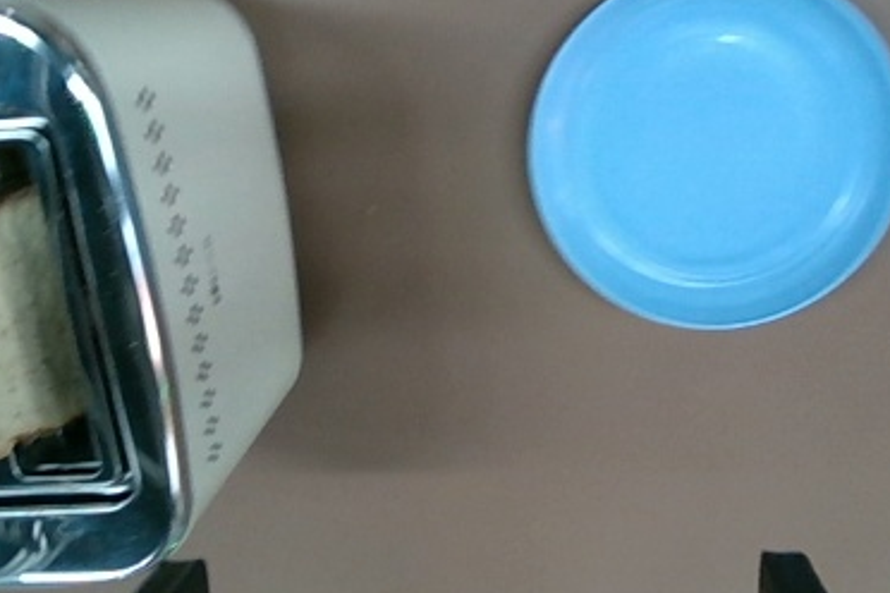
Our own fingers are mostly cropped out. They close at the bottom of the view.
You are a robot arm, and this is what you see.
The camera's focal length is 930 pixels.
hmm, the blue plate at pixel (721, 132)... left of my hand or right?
Right
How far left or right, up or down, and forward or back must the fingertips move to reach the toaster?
0.156 m to the left / 0.094 m up / 0.190 m forward
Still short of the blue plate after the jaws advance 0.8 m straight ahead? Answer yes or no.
No
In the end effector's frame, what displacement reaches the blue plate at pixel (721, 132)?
0.102 m to the right / 0.082 m up / 0.346 m forward
